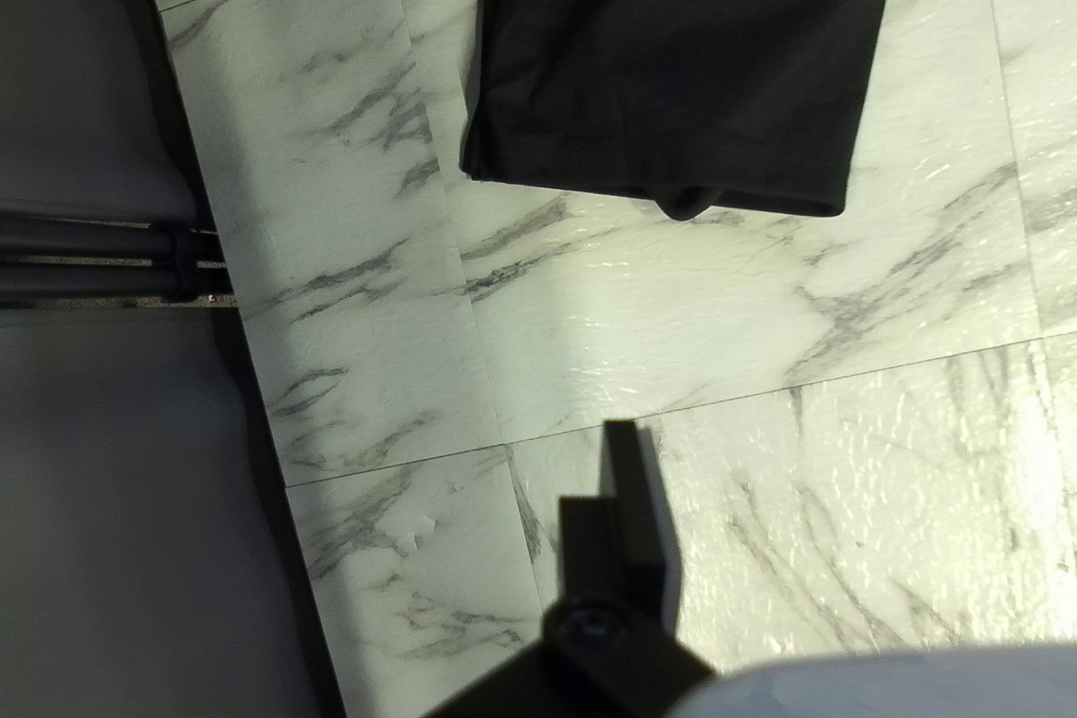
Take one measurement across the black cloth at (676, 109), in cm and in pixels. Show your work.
Actual size: about 21.2 cm
Edges: (474, 109), (860, 109)
Apparent size = 860 - 474 = 386 px
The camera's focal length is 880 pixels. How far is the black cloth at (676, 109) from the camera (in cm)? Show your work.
Depth = focal length * actual size / apparent size = 880 * 21.2 / 386 = 48.3 cm
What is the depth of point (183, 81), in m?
0.557
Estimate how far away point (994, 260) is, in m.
0.473
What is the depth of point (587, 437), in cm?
54.2
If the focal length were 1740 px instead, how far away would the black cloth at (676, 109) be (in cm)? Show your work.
Depth = focal length * actual size / apparent size = 1740 * 21.2 / 386 = 95.6 cm
